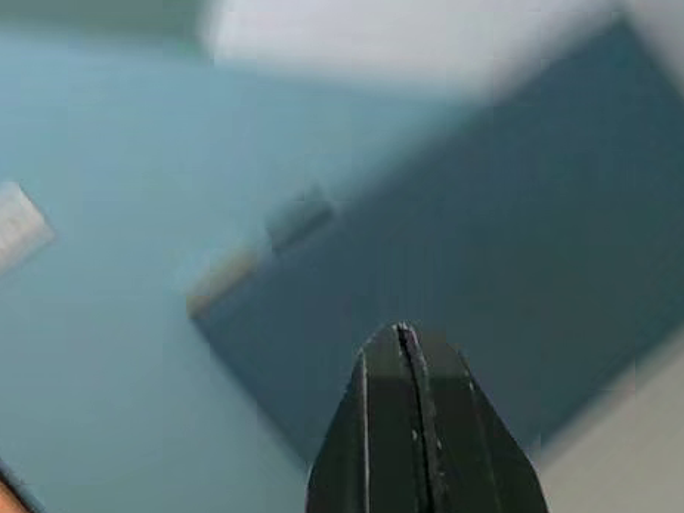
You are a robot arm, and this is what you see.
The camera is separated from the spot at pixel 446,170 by 873 millimetres.
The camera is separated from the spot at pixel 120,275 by 920 millimetres.
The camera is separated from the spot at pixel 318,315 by 860 millimetres.
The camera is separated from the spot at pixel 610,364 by 855 millimetres.
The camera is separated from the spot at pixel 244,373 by 848 millimetres.
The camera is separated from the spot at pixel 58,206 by 913 millimetres.
